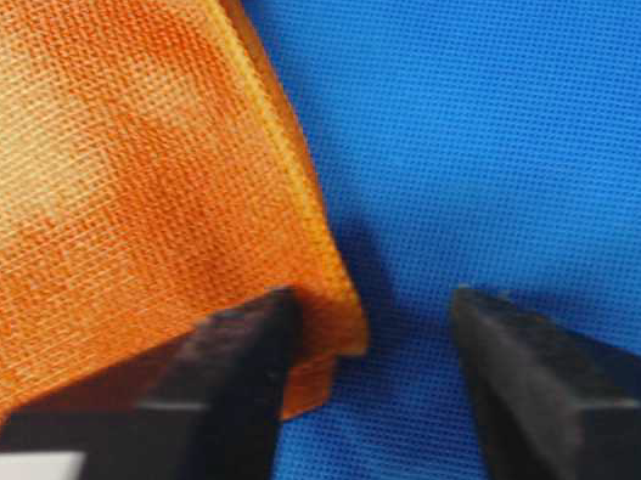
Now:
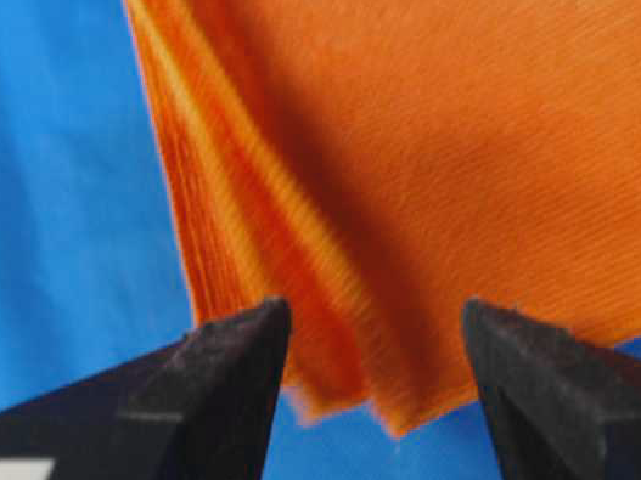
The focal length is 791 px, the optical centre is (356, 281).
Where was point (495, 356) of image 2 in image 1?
on the gripper
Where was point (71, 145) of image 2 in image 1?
out of view
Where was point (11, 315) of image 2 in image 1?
out of view
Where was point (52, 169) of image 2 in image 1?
out of view
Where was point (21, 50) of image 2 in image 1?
out of view
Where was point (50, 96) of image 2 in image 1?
out of view
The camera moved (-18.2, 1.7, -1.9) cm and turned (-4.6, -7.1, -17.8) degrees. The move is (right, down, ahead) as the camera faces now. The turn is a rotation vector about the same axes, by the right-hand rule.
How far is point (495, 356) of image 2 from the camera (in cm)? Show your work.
Match in image 1: it moves with the camera, so can't triangulate
Depth by eye: about 13.7 cm
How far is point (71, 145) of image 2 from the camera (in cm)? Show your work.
Match in image 1: out of view, so can't triangulate
Depth by eye: about 22.4 cm
